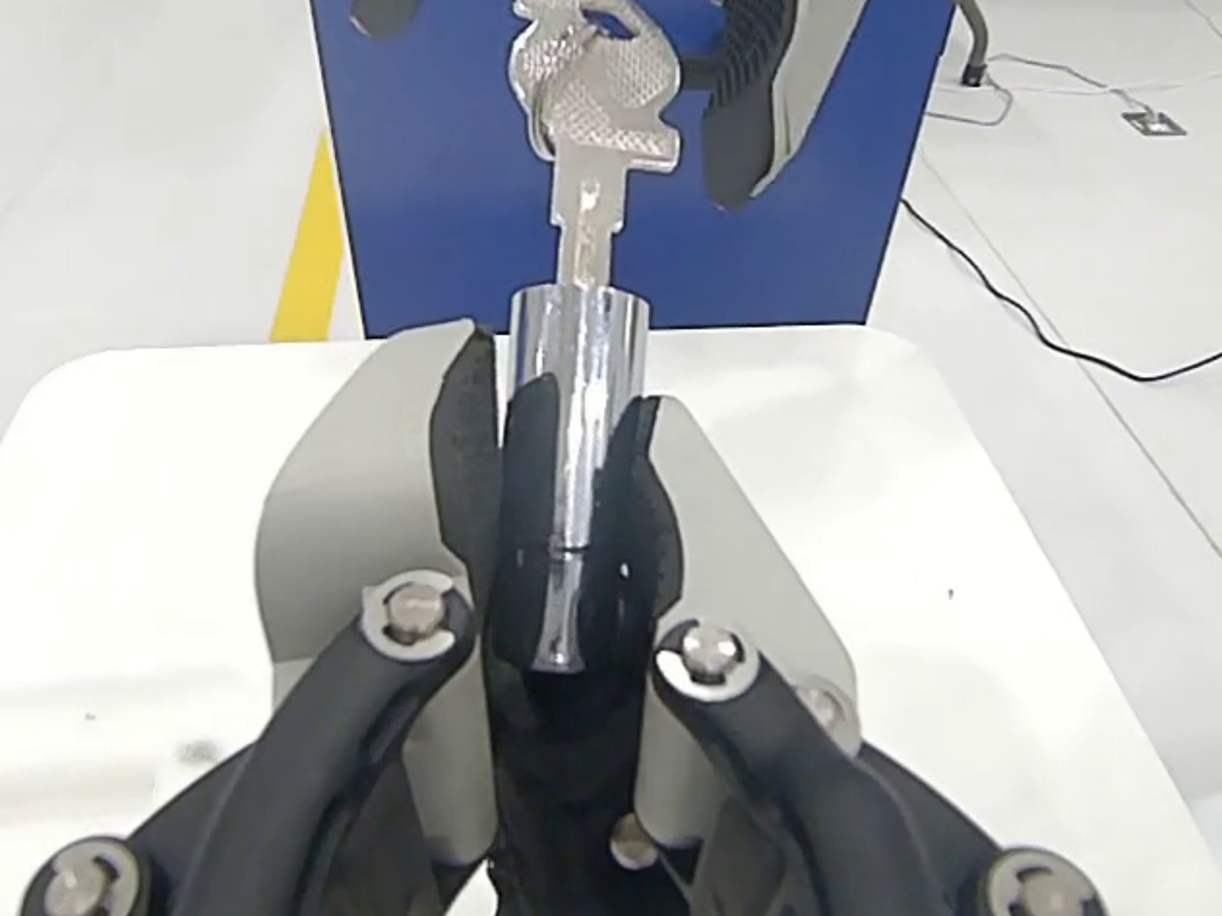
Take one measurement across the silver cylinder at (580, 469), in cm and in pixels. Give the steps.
Real size ~ 4.8 cm
Edge pixels: (580, 285), (580, 669)
Size in pixels = 669 - 285 = 384 px
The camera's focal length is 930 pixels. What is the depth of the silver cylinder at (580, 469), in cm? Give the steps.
Depth = focal length * real size / size in pixels = 930 * 4.8 / 384 = 11.6 cm
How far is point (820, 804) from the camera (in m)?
0.073
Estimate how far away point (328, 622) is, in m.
0.092
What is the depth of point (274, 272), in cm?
174.5
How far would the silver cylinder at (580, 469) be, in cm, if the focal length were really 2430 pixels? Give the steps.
Depth = focal length * real size / size in pixels = 2430 * 4.8 / 384 = 30.4 cm
